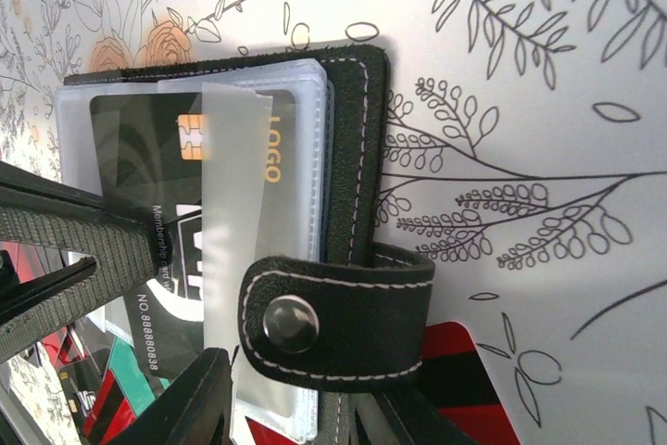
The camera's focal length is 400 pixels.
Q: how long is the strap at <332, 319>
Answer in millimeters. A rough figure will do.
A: 34 mm
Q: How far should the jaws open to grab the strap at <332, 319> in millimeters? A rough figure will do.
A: 23 mm
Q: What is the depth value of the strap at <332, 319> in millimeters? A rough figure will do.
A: 69 mm
